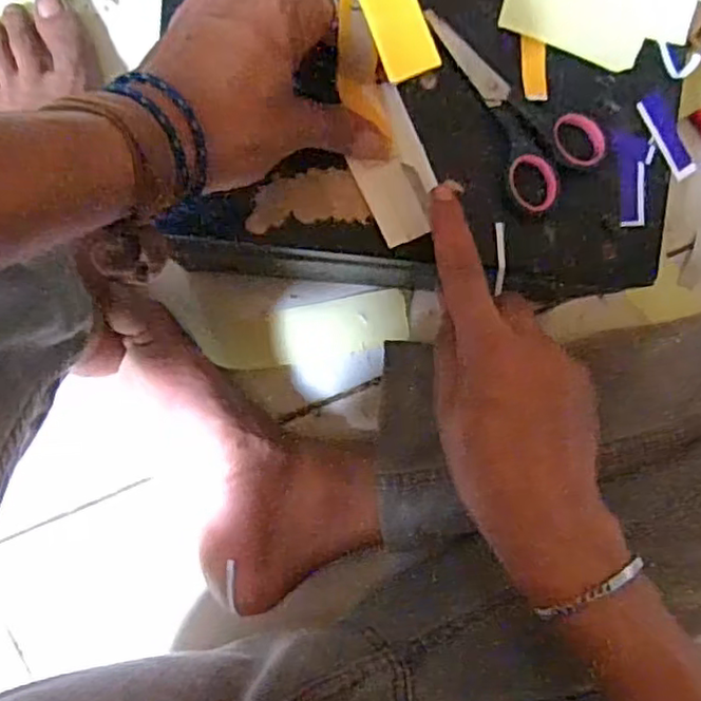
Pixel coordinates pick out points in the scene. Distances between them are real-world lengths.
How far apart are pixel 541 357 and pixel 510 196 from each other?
0.10m

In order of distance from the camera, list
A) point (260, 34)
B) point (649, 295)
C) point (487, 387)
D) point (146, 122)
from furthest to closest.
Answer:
point (649, 295) → point (487, 387) → point (260, 34) → point (146, 122)

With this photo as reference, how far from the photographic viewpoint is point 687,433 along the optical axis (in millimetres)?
430

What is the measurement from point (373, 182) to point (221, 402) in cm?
17.0

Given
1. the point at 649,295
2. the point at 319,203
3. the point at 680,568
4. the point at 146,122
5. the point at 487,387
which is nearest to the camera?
the point at 146,122

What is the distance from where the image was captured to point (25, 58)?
451 mm

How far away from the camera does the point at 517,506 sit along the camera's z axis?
0.31 metres

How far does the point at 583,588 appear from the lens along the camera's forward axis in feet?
0.98

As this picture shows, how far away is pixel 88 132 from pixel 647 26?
30.0 cm

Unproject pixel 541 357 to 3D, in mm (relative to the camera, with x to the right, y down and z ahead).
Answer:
(89, 5, 320)

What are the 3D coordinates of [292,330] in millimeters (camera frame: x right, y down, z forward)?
(-42, -12, 496)

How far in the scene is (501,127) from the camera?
0.37 metres

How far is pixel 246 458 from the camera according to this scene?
437 millimetres

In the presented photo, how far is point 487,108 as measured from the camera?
1.211 feet

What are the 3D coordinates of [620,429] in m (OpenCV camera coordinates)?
(0.179, 0.054, 0.449)

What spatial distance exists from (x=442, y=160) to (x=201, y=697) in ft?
0.98

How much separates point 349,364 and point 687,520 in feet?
0.81

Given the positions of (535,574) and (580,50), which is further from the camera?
(580,50)

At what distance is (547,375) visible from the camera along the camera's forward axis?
12.47 inches

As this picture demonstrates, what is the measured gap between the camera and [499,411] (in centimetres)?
31.8

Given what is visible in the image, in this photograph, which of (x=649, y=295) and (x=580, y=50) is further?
(x=649, y=295)

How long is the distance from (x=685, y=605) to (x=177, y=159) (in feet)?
1.29

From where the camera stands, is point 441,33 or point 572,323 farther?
point 572,323
